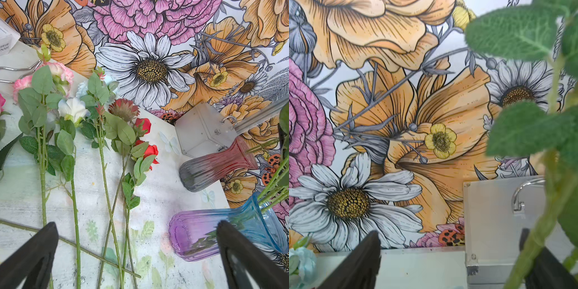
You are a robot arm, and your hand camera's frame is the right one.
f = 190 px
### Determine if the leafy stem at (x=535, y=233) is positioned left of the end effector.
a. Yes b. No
b. No

